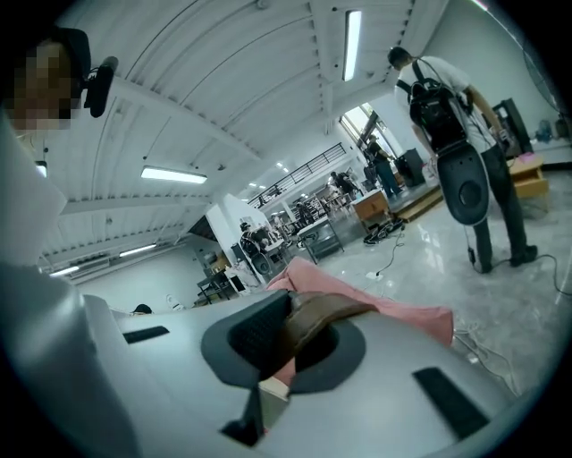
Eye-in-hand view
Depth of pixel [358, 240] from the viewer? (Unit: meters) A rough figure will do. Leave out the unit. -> 2.50
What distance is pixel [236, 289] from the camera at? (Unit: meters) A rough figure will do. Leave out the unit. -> 3.11
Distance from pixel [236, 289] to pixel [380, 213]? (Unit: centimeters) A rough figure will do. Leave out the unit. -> 366
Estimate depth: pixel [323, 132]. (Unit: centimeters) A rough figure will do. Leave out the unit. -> 450
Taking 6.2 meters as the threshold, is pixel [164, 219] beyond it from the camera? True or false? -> false
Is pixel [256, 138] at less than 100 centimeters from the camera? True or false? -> false
